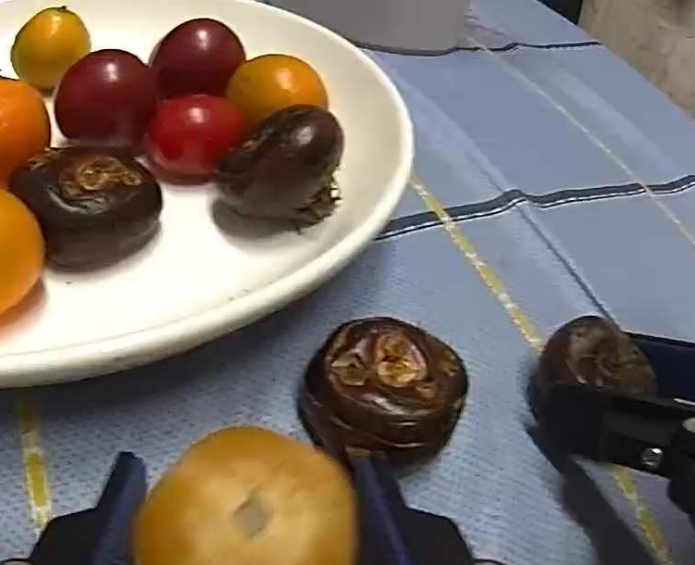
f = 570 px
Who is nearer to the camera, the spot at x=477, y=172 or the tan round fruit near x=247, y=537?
the tan round fruit near x=247, y=537
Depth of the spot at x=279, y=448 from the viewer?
105 millimeters
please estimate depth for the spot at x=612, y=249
238 millimeters
